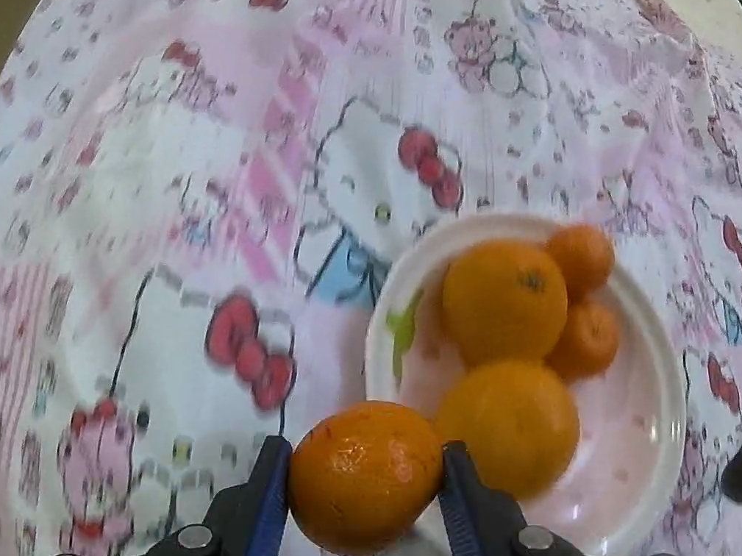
> If I tell you to grab whichever is farther left in the image, which do you take, the large orange at x=366, y=471 or the mandarin at x=505, y=301?
the large orange
> If the frame stays fixed, which way must the picture move to put the pink kitty cloth at x=190, y=205 in the centre, right or left?
right
> Does hugging the left side of the frame give more or less clearance from the mandarin at x=505, y=301 than hugging the right side?
more
> Splitting the image down the middle, would the left piece hold less or more of the pink kitty cloth at x=190, y=205 than the right piece?
more
